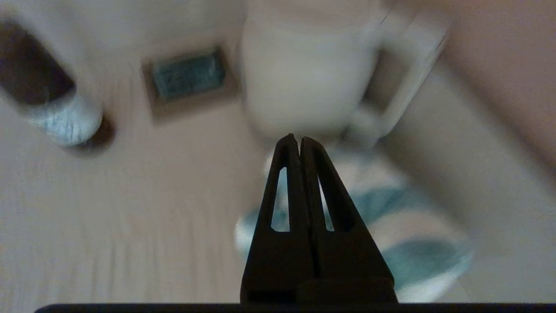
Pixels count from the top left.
Q1. Give me the depth of pixel x=52, y=237.
A1. Approximately 32.3 cm.

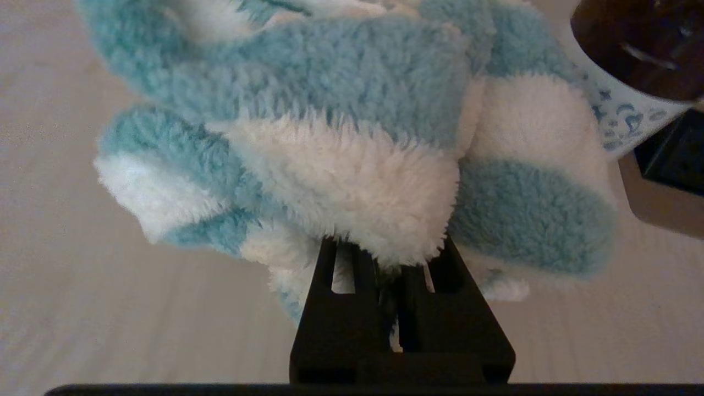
Q2. Give me the depth of pixel x=632, y=65.
A2. Approximately 13.2 cm.

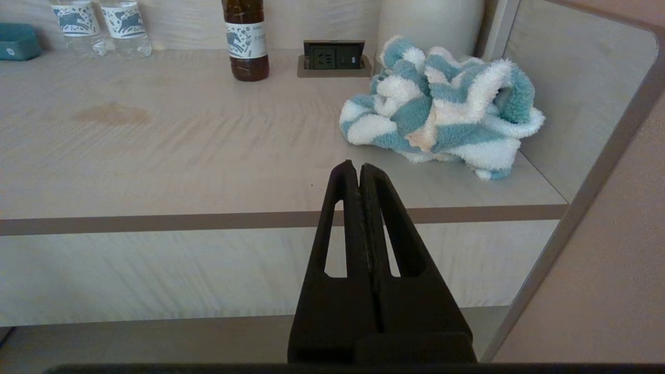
Q3. Give me the depth of pixel x=176, y=314.
A3. Approximately 38.3 cm.

